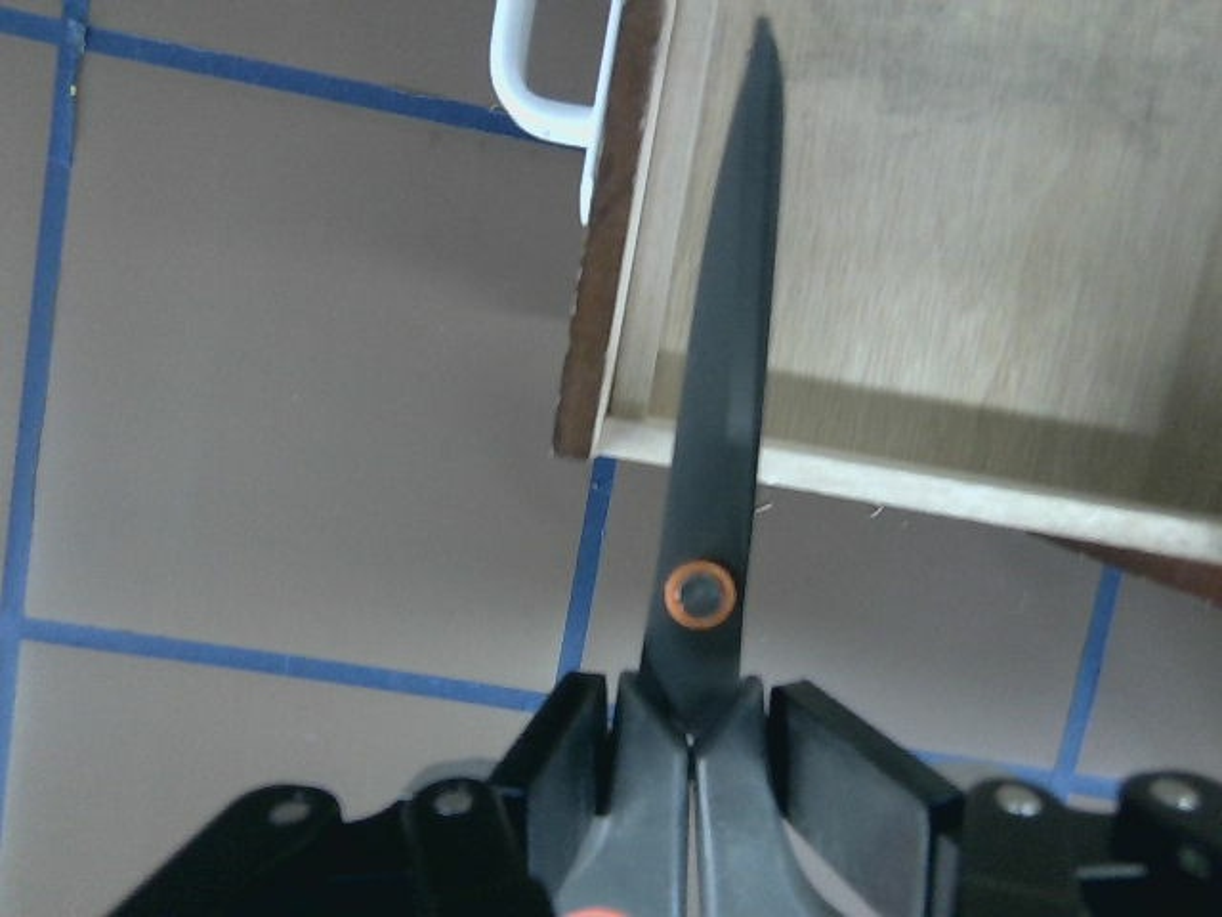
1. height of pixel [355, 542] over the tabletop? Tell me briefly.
Its height is 0 millimetres.
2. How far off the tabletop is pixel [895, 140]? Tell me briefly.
Its height is 110 millimetres.
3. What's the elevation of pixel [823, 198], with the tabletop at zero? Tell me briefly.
Its height is 110 millimetres.
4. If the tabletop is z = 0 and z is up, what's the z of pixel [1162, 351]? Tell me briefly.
It's 115 millimetres up.
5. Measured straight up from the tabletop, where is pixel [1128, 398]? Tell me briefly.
Its height is 115 millimetres.
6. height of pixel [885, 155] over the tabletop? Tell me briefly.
Its height is 110 millimetres.
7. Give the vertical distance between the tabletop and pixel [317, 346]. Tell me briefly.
Its height is 0 millimetres.
